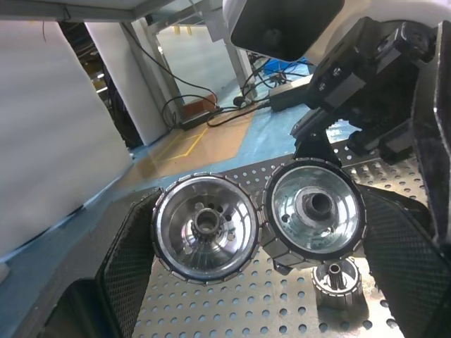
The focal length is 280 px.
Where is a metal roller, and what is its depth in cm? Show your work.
Pixel: (206, 230)
Edges: (194, 175), (215, 282)
Apparent size = √((215 - 194)² + (282 - 175)²) = 109 px
Actual size ≈ 3.5 cm
Depth = focal length × actual size / apparent size = 280 × 3.5 / 109 = 9.0 cm
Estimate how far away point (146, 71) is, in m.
0.976
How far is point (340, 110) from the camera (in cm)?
13.4
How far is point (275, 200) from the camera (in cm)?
9.3
